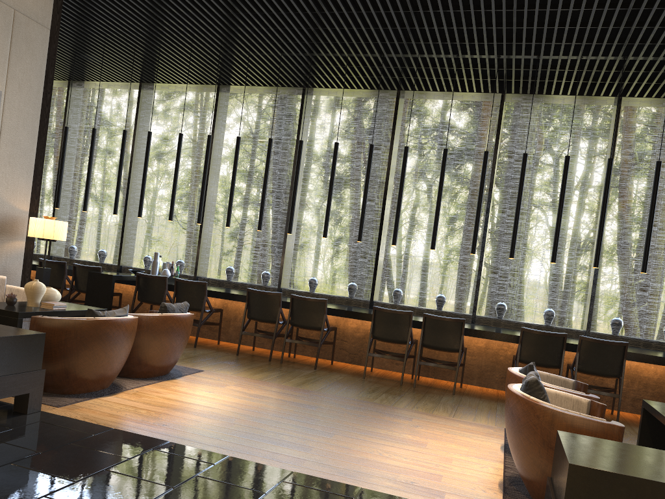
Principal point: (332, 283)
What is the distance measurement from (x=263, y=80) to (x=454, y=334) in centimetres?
509

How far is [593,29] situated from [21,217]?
21.7 feet

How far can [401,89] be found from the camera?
8476mm

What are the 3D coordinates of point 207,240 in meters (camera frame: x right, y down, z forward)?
(-2.06, -0.71, 9.46)

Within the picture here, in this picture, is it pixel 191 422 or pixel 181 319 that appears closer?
pixel 191 422

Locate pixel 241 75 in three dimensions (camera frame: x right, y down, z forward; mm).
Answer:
(-1397, -3192, 8805)

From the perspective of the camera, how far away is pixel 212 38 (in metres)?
7.53

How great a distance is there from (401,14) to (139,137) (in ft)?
17.3

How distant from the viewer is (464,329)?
6.67m

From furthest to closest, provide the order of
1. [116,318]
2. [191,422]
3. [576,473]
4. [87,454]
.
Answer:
[116,318], [191,422], [87,454], [576,473]

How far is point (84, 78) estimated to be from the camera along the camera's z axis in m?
10.1

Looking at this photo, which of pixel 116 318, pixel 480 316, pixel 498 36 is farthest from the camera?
pixel 480 316

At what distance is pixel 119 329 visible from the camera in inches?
169

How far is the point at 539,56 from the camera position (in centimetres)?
683

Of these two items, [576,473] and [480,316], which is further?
[480,316]

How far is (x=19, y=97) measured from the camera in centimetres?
604

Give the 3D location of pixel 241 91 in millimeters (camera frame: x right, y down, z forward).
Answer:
(-1471, -3121, 9336)

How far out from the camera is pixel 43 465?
9.42ft

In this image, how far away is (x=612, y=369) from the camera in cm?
585

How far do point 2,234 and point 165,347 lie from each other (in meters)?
2.48

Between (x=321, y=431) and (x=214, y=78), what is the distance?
678 cm

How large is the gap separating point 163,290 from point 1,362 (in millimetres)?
4006

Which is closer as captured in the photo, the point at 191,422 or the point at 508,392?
the point at 508,392
